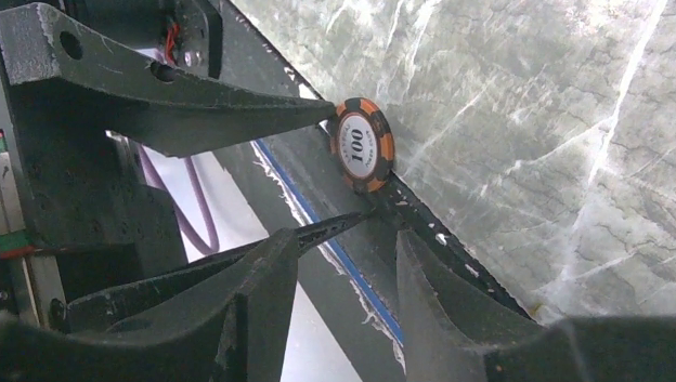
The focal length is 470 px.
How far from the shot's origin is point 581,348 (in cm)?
3.1

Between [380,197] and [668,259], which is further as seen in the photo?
[380,197]

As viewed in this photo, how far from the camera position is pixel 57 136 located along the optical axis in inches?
5.18

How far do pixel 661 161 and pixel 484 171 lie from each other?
5.2 centimetres

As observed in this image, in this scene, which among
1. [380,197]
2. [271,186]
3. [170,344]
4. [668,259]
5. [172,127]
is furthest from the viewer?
[271,186]

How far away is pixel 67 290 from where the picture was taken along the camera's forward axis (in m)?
0.133

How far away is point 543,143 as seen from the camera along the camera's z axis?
0.125 metres

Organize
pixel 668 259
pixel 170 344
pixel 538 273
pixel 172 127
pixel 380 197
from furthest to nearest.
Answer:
pixel 380 197 → pixel 172 127 → pixel 538 273 → pixel 668 259 → pixel 170 344

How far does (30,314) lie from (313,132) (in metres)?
0.146

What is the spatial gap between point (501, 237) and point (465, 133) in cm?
3.5

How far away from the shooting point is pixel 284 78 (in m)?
0.247

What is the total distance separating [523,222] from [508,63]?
0.047 meters

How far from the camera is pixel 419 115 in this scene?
165 mm

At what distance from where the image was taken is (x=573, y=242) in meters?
0.125

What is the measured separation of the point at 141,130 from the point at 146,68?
0.98 inches

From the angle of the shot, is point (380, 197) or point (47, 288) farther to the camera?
point (380, 197)

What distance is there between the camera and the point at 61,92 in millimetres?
126

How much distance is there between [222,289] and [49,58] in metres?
0.075

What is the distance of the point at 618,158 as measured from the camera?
0.108 meters

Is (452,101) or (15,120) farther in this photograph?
(452,101)

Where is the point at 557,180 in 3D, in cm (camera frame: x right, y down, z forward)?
(6.0, -0.3, 12.4)

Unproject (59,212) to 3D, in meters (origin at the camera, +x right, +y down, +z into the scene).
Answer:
(-0.071, 0.005, 0.124)

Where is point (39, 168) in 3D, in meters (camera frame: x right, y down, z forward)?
(-0.074, -0.006, 0.120)
